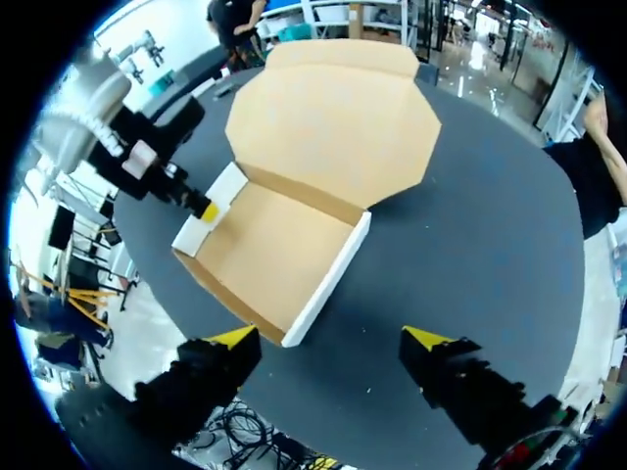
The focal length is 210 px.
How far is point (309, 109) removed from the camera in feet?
0.580

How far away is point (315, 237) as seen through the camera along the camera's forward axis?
228 mm

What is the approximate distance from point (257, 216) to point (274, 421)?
0.819 ft

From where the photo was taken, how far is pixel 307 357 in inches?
7.35

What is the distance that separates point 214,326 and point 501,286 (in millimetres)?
351

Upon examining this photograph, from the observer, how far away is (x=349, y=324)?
0.193 m

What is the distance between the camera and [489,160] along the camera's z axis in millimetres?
240

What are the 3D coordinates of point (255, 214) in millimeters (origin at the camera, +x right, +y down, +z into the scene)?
(-92, -47, 250)

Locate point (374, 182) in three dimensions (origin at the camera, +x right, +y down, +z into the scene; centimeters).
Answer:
(4.3, -6.2, 17.7)

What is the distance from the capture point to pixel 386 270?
0.677 feet

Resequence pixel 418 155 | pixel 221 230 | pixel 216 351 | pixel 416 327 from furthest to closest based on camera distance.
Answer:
pixel 221 230 → pixel 416 327 → pixel 418 155 → pixel 216 351

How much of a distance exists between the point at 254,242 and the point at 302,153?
118mm

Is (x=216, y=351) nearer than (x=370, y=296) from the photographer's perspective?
Yes

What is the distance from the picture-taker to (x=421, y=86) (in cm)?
33.0

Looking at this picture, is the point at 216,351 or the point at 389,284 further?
the point at 389,284

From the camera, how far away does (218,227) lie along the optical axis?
0.828ft

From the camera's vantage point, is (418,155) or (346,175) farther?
(346,175)

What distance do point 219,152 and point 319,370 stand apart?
387 mm

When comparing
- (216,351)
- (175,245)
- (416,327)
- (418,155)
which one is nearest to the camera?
(216,351)

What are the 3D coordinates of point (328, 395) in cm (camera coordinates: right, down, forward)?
(0.1, 14.5, 17.1)

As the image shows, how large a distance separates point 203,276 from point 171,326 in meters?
1.283

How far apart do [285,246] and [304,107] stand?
157 millimetres

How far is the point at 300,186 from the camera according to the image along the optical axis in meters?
0.221
